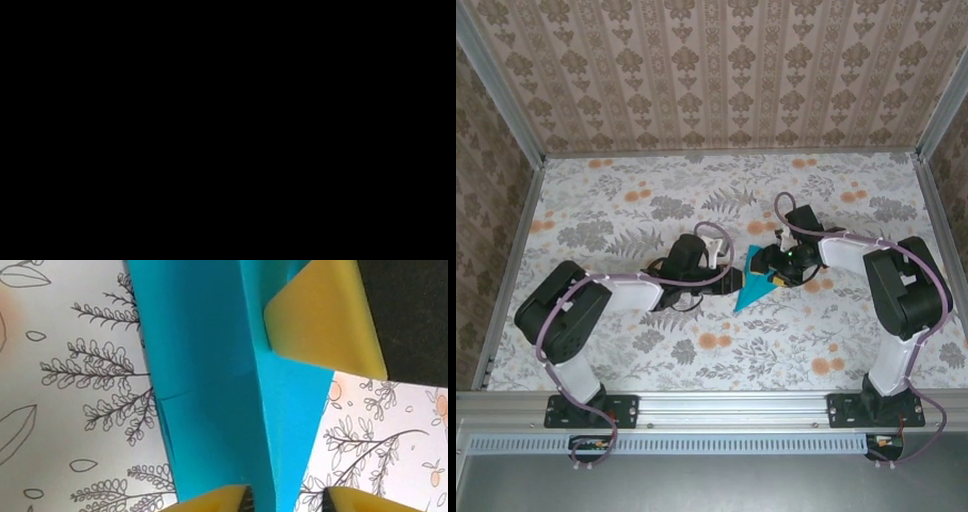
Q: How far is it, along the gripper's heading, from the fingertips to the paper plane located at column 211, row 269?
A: 8.0 centimeters forward.
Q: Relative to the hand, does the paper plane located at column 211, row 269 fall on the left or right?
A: For the paper plane located at column 211, row 269, it's left.
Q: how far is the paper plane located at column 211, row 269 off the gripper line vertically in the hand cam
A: I'd say 3.0 centimeters up.
